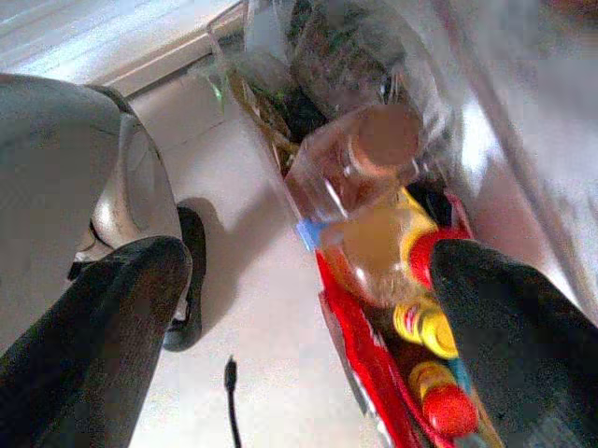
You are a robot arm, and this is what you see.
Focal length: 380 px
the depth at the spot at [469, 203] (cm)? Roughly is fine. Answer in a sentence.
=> Measured from the camera, the spot at [469, 203] is 32 cm away.
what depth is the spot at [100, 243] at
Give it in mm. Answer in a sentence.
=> The distance between the lens and the spot at [100, 243] is 205 mm.
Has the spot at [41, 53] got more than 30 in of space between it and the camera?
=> No.
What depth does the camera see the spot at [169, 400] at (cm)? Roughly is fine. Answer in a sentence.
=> The camera is separated from the spot at [169, 400] by 56 cm.
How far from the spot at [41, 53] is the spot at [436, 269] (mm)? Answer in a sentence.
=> Going straight from the spot at [436, 269] to the spot at [41, 53] covers 532 mm.
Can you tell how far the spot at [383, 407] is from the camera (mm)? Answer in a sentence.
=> The spot at [383, 407] is at a depth of 293 mm.
